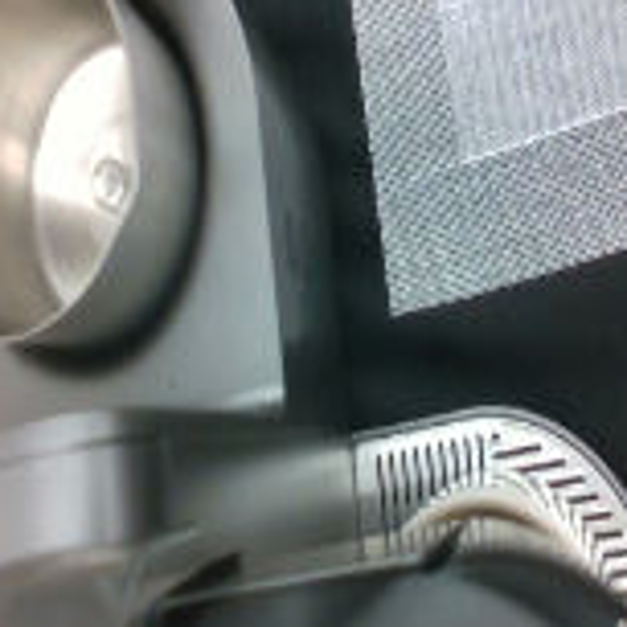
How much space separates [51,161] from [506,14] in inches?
8.31

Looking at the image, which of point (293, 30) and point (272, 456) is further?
point (293, 30)

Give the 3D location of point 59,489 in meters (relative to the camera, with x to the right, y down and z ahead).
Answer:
(-0.054, 0.025, 0.216)

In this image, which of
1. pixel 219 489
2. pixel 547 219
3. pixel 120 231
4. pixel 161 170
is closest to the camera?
pixel 219 489

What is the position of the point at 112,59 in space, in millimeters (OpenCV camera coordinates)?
(-79, -67, 401)

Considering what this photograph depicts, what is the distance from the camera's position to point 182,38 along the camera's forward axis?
0.36m

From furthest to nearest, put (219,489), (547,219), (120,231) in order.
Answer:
(547,219) → (120,231) → (219,489)

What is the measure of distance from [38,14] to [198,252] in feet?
0.28

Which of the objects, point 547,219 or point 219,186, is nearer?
point 219,186

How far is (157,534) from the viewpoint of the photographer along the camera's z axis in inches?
8.93

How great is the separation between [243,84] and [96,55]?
0.256ft

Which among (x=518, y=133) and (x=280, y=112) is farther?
(x=518, y=133)

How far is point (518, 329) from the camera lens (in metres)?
0.46

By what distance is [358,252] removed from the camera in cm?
47.7

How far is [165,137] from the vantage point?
0.34 meters

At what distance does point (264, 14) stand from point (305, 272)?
129mm

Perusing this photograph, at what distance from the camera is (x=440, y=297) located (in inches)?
18.39

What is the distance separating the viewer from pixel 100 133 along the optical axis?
1.323 feet

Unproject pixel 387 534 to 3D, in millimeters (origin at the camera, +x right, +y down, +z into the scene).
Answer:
(33, 66, 446)

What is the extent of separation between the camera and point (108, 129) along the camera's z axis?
1.320ft

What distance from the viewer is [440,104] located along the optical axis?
475 mm

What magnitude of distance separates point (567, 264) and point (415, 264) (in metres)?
0.07

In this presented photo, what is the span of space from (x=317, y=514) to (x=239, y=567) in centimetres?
10.5
